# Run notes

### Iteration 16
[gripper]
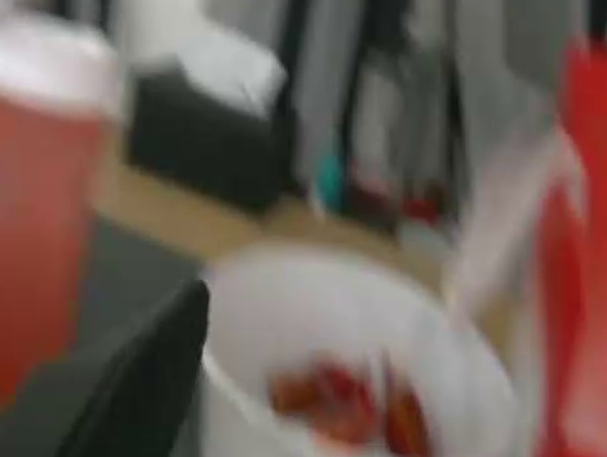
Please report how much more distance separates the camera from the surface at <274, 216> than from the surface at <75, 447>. Close to 31.4 in.
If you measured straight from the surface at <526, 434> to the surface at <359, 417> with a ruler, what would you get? Best guess: 7.3 in.
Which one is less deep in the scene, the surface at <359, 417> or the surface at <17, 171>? the surface at <17, 171>
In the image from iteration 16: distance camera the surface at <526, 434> I'd estimate 14.7 in.

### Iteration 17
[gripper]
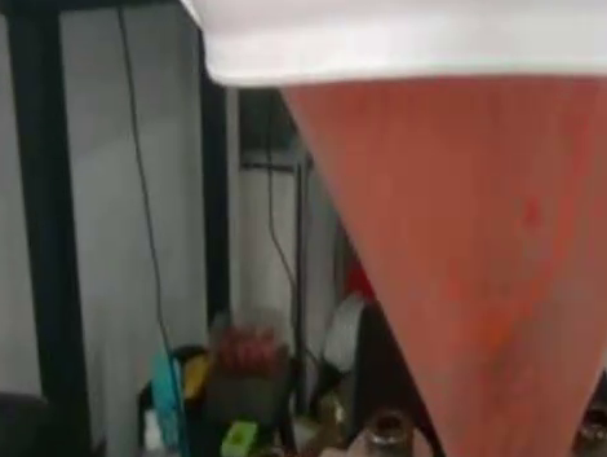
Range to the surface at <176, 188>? The surface at <176, 188> sits about 51.2 in away.
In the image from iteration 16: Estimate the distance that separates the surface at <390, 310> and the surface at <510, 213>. That's roughly 9.3 in.
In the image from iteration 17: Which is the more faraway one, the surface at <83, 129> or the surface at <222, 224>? Looks like the surface at <222, 224>.
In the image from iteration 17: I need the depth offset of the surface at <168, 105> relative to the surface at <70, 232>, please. The gap is 15.8 in.
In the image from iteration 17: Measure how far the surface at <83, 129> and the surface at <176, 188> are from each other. Roughly 11.2 in in a straight line.
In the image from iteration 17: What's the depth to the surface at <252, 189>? The surface at <252, 189> sits about 64.7 in away.
